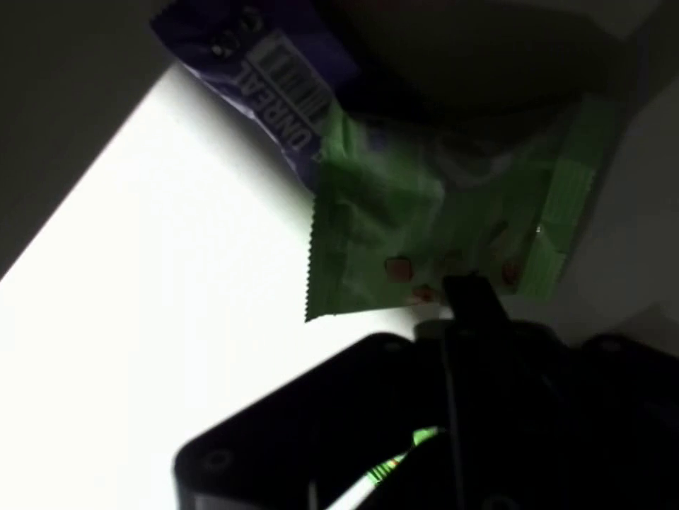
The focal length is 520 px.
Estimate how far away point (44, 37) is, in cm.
15.8
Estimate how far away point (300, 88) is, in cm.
15.5
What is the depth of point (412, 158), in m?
0.156
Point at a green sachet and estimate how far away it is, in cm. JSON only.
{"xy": [439, 204], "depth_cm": 16.4}
